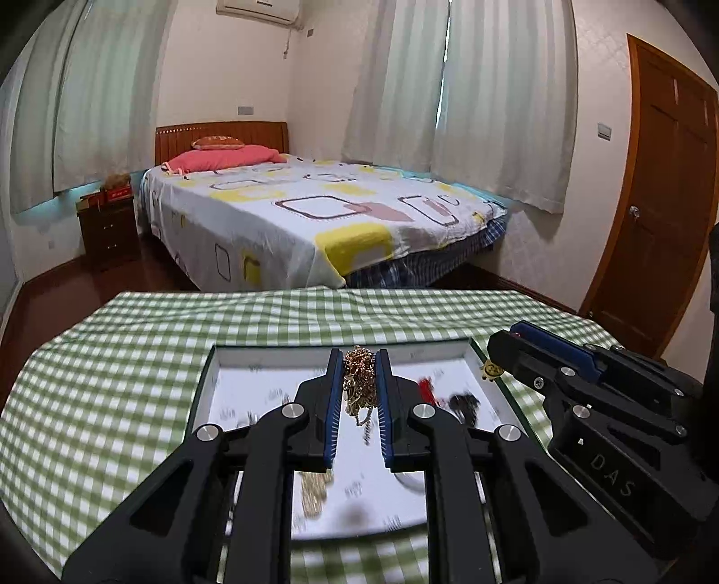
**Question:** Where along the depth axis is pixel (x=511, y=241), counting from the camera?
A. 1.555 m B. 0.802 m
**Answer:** A

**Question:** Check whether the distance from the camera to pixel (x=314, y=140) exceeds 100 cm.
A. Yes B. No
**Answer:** A

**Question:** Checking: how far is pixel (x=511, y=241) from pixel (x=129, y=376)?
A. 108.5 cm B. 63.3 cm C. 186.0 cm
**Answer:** C

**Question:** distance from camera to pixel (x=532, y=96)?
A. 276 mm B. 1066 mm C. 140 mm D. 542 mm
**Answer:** B

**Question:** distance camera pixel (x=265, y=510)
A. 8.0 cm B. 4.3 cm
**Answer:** B

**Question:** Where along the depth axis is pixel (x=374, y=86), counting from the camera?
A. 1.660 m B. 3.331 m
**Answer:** A

